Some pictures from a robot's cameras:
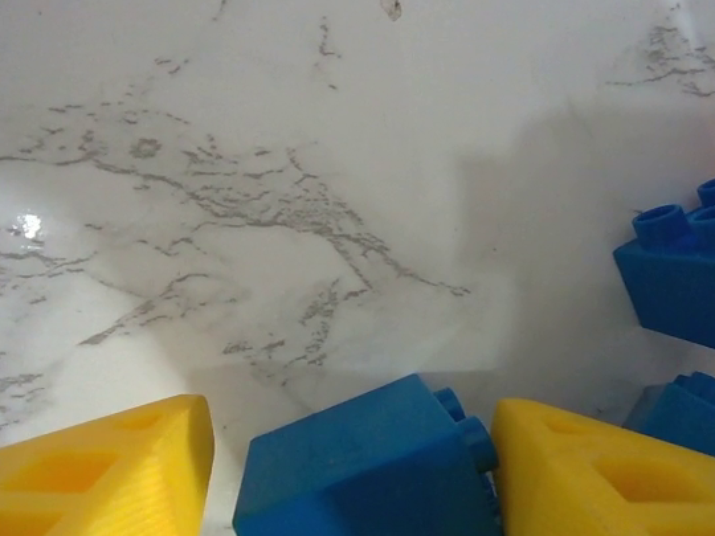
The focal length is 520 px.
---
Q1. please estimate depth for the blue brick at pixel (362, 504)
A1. Roughly 82 millimeters

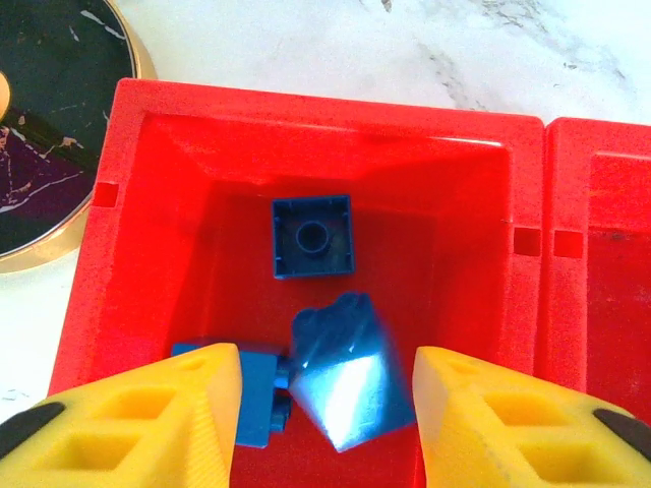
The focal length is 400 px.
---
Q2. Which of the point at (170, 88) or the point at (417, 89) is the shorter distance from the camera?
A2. The point at (170, 88)

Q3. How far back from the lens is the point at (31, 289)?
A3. Roughly 185 millimeters

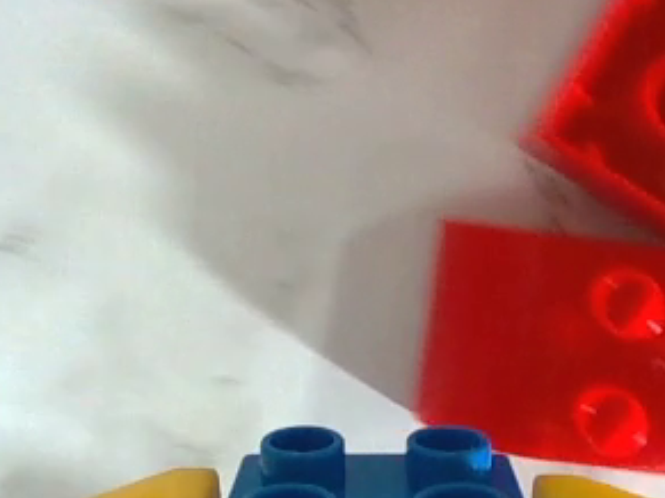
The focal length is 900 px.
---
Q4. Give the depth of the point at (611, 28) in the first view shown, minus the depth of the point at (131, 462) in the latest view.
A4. -33 millimeters

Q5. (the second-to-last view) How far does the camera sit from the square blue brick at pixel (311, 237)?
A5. Roughly 166 millimeters

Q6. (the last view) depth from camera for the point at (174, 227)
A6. Roughly 141 millimeters

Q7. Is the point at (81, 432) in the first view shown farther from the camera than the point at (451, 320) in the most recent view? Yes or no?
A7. No

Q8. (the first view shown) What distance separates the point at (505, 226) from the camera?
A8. Roughly 111 millimeters

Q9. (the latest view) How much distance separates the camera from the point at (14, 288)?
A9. Roughly 142 millimeters

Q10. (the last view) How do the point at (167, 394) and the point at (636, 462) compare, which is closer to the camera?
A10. The point at (636, 462)

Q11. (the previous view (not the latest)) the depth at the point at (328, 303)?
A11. Roughly 176 millimeters

